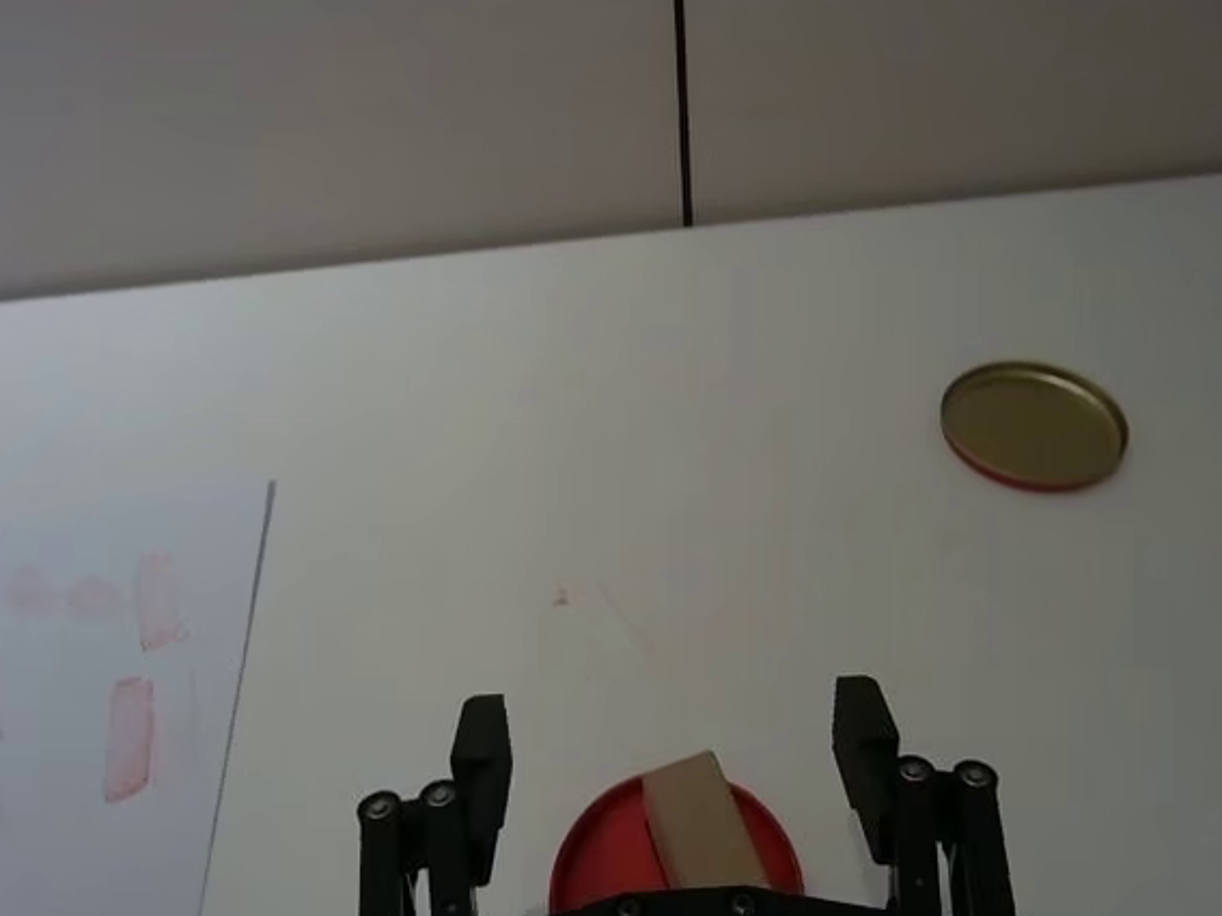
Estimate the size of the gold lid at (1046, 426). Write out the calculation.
Actual size ≈ 6.7 cm
Endpoints: (940, 426), (1128, 426)
Size in the image = 1128 - 940 = 188 px
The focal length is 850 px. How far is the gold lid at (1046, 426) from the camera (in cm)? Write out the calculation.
Distance = focal length · actual size / size in the image = 850 · 6.7 / 188 = 30.3 cm
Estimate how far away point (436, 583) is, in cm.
28.7
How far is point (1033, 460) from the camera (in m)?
0.299
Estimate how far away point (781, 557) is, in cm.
28.5
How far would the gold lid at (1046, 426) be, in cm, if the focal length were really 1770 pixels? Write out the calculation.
Distance = focal length · actual size / size in the image = 1770 · 6.7 / 188 = 63.1 cm
